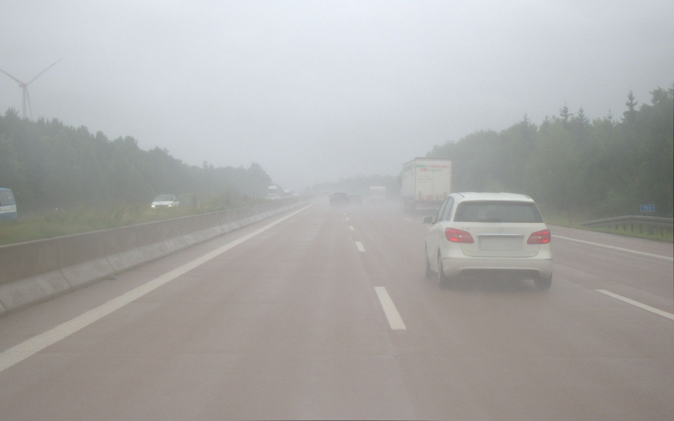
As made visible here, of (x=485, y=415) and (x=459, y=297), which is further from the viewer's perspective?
(x=459, y=297)

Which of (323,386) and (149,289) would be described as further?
(149,289)

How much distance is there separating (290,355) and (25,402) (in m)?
3.22

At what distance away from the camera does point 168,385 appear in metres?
9.48

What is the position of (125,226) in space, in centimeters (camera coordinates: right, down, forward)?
(-400, 39, 2299)

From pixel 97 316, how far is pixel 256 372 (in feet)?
15.8

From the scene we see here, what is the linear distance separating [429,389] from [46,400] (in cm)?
289

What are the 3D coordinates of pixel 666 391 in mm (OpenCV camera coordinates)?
(2572, 1426, 9330)

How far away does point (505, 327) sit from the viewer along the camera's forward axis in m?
17.0

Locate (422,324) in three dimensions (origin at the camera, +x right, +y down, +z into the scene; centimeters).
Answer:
(103, 139, 1424)

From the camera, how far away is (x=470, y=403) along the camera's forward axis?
8854mm

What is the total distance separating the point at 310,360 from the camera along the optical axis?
1091 centimetres

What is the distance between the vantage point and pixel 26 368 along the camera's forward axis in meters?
10.3

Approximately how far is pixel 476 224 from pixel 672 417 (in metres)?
8.83

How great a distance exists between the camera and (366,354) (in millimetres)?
11379

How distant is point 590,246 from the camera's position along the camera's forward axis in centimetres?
1675

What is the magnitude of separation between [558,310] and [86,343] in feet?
24.6

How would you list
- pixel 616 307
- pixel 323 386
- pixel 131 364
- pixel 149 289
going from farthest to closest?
pixel 149 289 > pixel 616 307 > pixel 131 364 > pixel 323 386

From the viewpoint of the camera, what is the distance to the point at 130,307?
15938mm

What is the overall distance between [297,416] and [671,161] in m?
42.3

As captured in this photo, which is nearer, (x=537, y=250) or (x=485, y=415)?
(x=485, y=415)

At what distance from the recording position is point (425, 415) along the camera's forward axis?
26.8 ft

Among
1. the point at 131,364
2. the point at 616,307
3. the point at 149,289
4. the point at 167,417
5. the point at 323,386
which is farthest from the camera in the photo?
the point at 149,289
